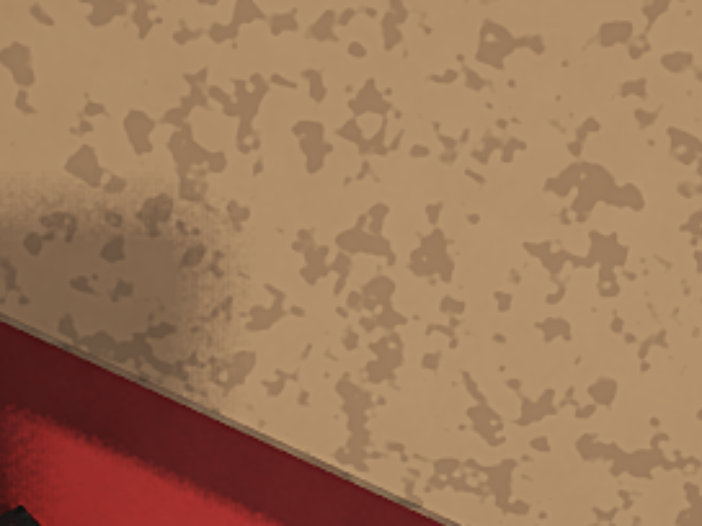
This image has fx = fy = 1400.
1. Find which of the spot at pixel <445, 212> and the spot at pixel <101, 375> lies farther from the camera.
spot at pixel <101, 375>
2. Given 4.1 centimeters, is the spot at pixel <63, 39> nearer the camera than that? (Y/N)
N
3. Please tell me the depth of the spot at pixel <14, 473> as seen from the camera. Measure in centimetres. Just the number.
12.7
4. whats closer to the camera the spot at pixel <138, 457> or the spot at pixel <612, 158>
spot at pixel <612, 158>
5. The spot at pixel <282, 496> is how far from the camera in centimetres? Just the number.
12.5
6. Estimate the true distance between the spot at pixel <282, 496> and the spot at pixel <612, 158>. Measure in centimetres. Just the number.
5.8
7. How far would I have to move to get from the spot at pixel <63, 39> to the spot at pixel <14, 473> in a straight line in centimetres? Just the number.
5.8
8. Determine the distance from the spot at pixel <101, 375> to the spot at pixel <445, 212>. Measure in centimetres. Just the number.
5.4
